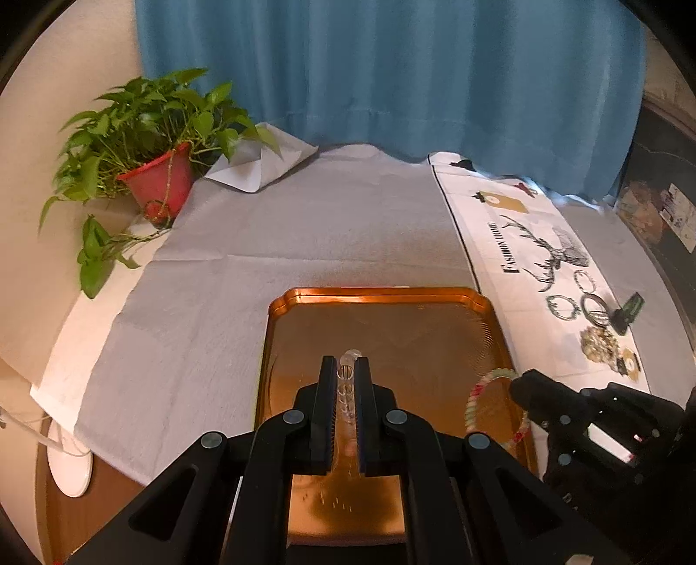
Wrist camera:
Of the spot at pixel (420, 291) and the spot at pixel (267, 352), which is a longer way from the camera?

spot at pixel (420, 291)

In this photo, does the spot at pixel (366, 304) lie less than 40 cm from the point the shot was taken from? (Y/N)

Y

The spot at pixel (346, 511) further away than the spot at pixel (340, 108)? (Y/N)

N

Check which of the spot at pixel (380, 68) and the spot at pixel (125, 330) is farther from the camera.

spot at pixel (380, 68)

How far would I have to move to get from the spot at pixel (420, 291) to the spot at pixel (267, 352) in a straight line (cm)? Leave out the unit.

18.2

